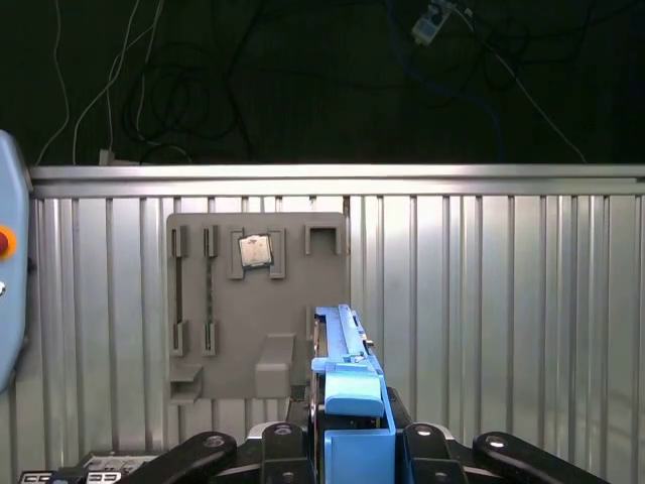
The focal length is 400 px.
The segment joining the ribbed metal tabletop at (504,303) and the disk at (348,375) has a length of 41.6 centimeters.
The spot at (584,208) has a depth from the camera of 48.4 centimeters.
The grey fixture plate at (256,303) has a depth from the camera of 46.2 centimeters.
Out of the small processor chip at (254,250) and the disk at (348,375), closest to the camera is the disk.
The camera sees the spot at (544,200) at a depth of 48.2 centimeters.
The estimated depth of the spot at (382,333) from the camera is 48.0 centimeters.
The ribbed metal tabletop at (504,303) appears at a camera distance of 48.4 centimeters.
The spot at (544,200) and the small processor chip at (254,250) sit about 35.4 centimeters from each other.
